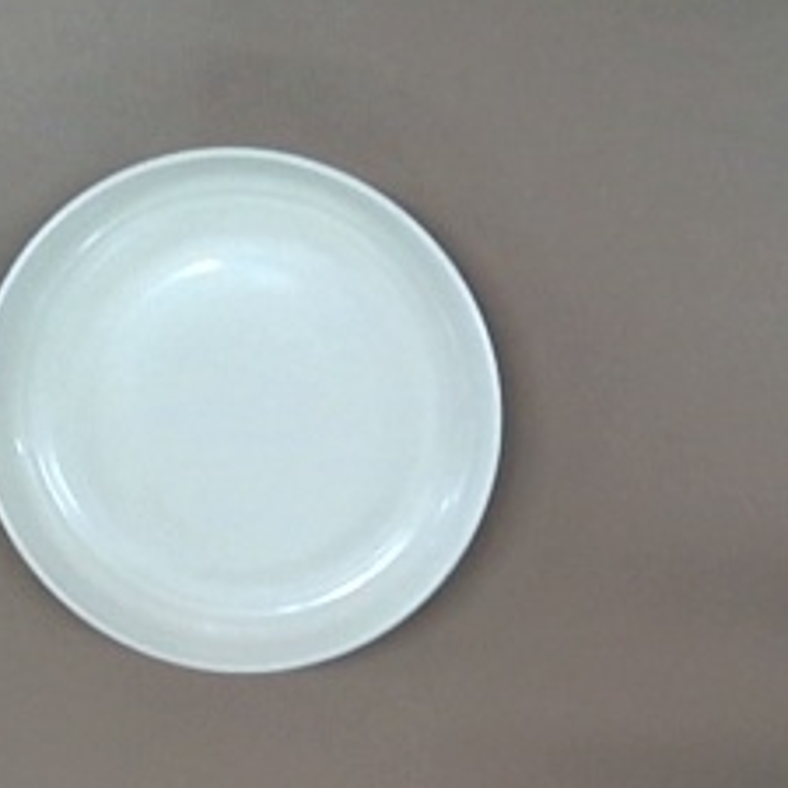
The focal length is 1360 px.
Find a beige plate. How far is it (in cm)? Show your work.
Location: (236, 408)
Edges: (238, 148), (238, 670)
Span in pixels = 670 - 148 = 522 px
Physical span: about 19.9 cm
Depth = focal length * physical span / span in pixels = 1360 * 19.9 / 522 = 51.8 cm
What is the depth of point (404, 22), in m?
0.50
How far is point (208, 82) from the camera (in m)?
0.50
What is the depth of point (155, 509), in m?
0.54
